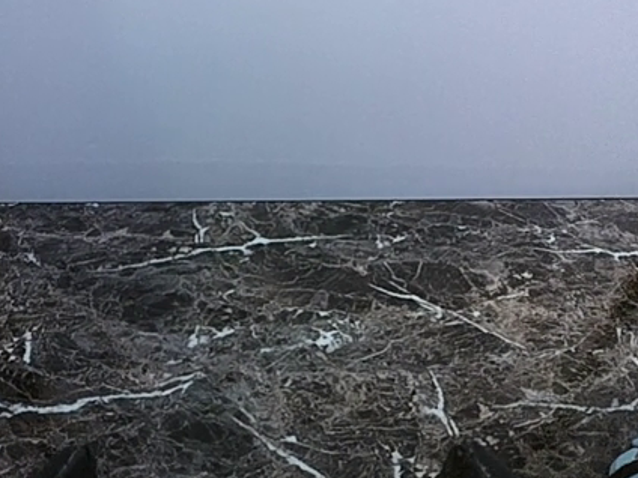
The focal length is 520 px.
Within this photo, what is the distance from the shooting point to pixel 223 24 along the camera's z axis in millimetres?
541

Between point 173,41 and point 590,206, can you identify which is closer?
point 173,41

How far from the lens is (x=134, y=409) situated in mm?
364

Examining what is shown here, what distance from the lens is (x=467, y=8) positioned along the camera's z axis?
22.93 inches

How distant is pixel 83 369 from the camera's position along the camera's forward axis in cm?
38.8

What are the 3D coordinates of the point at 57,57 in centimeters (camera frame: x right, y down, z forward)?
(-30.1, -20.9, 51.8)

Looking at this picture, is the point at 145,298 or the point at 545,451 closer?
the point at 545,451

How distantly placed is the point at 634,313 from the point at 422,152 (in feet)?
1.137

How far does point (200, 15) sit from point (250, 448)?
1.470ft

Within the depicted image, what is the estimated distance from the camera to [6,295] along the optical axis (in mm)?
441

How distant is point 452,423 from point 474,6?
48.4 centimetres

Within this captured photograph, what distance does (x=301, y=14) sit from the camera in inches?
21.71

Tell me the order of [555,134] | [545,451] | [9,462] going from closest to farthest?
[9,462] < [545,451] < [555,134]

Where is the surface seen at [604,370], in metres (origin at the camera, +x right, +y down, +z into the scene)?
(0.281, 0.131, 0.446)

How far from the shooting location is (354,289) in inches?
20.48

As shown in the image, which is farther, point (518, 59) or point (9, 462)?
point (518, 59)

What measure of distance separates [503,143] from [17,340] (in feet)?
2.144

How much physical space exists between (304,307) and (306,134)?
0.246 meters

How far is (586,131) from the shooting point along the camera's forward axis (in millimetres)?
722

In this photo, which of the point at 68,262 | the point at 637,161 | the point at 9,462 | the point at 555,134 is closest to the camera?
the point at 9,462

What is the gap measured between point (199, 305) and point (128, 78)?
0.283 m

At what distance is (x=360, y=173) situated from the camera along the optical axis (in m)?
0.685

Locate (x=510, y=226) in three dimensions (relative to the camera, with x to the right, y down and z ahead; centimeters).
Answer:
(25.6, -1.4, 65.7)
